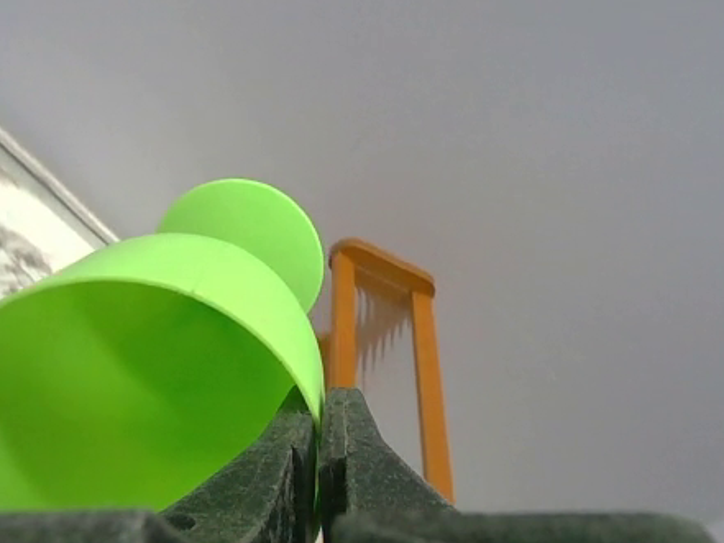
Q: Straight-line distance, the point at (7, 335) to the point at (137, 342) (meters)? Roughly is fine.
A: Somewhere around 0.04 meters.
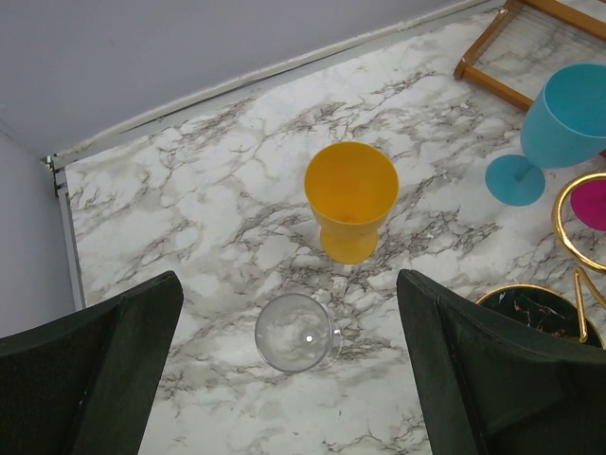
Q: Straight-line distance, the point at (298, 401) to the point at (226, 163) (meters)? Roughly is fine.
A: Somewhere around 0.33 meters.
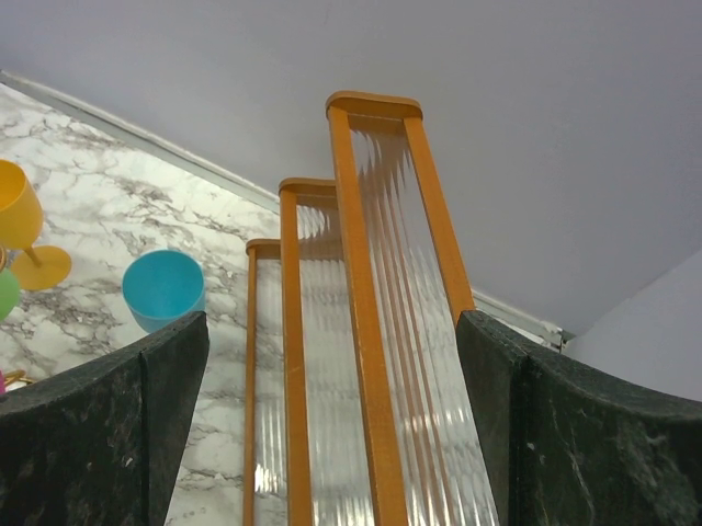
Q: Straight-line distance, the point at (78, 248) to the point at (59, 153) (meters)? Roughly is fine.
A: Somewhere around 0.20 meters.
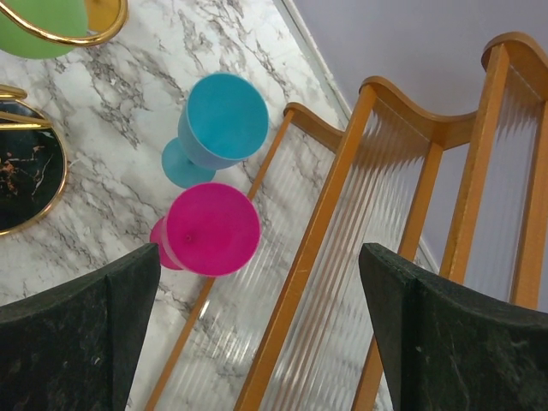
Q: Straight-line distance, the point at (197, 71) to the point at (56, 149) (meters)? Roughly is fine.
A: Somewhere around 0.22 meters.
